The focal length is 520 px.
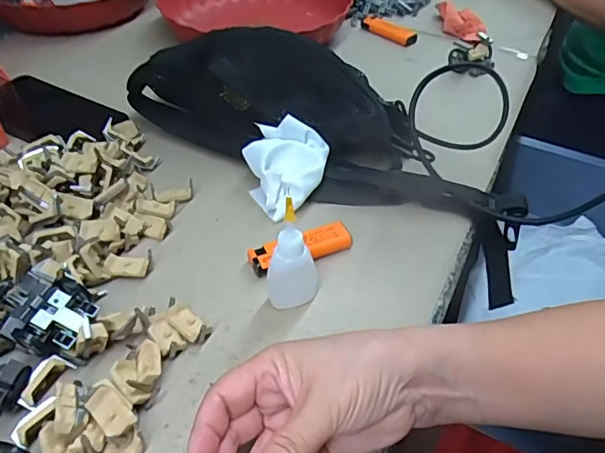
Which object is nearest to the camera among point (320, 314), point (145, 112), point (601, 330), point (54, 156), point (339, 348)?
point (339, 348)

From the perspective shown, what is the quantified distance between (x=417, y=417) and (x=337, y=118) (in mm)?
269

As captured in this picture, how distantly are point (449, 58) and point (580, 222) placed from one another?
342mm

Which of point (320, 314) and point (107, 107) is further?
point (107, 107)

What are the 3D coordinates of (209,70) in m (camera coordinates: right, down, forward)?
(-0.082, -0.138, 0.461)

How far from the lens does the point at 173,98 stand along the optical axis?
51.0 centimetres

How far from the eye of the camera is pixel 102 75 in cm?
60.6

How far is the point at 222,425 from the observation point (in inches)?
10.52

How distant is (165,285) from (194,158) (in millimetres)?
163

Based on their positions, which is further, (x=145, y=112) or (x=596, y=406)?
(x=145, y=112)

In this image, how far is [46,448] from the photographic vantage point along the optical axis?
293mm

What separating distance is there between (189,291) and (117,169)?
0.475 ft

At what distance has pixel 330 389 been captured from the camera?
25.8 cm

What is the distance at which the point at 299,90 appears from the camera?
0.466 meters

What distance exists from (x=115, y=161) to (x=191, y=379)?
226 mm

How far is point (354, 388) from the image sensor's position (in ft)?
0.853

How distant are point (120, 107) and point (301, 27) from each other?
334 millimetres

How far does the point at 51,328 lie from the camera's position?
32.9 cm

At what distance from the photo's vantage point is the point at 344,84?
0.469 m

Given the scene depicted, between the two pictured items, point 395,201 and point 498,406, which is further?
point 395,201

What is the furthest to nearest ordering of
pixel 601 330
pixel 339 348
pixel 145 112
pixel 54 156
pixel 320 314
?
1. pixel 145 112
2. pixel 54 156
3. pixel 320 314
4. pixel 601 330
5. pixel 339 348

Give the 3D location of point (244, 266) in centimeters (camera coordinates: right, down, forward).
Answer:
(-4.5, 3.1, 40.6)

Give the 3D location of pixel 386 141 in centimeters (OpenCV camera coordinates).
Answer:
(7.5, -7.6, 46.7)
